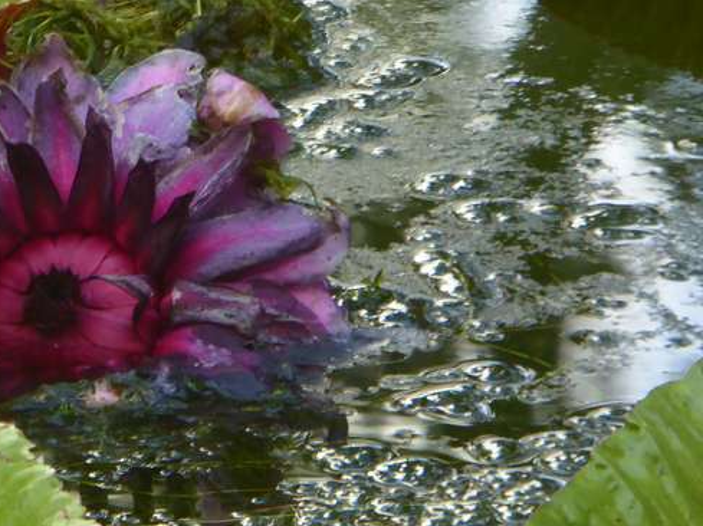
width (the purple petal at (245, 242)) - 0.03 m
